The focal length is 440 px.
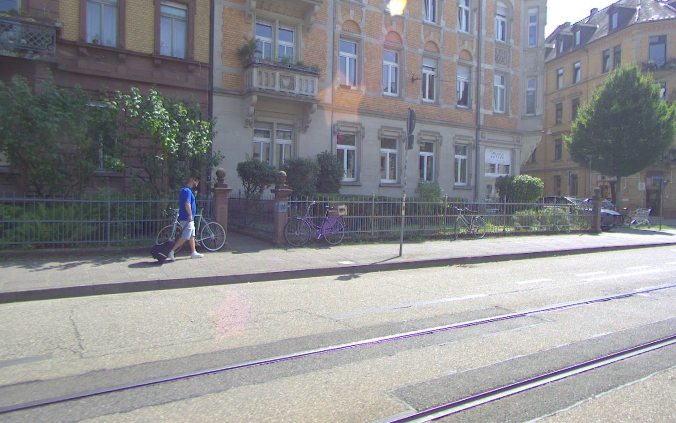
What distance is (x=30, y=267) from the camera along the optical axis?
7.46 m

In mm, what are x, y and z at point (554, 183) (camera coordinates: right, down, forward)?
(22629, -2893, 48138)

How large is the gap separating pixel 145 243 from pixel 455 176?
1819 centimetres

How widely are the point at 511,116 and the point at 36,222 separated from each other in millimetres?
24316

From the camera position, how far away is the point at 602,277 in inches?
350

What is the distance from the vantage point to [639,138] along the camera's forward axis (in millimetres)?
25873

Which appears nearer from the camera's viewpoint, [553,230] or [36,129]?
[36,129]

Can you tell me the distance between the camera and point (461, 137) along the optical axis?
78.9ft

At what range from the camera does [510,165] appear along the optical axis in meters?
26.2

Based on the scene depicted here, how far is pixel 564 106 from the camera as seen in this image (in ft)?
151

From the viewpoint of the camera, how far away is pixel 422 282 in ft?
26.1

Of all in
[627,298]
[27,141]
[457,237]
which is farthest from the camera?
[457,237]

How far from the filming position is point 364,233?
12954mm

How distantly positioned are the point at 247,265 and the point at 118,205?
3570 mm

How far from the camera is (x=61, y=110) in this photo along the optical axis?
10.3m

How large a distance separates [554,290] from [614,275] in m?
2.46

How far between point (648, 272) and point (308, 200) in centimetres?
814

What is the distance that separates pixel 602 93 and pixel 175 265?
27.9 metres

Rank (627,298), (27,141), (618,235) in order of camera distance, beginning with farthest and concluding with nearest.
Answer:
(618,235) → (27,141) → (627,298)

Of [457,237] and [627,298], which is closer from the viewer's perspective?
[627,298]

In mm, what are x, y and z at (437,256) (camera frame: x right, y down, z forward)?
(2400, 1052, 10971)

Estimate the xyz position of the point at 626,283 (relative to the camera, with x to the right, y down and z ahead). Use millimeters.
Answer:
(5128, 1220, 8320)
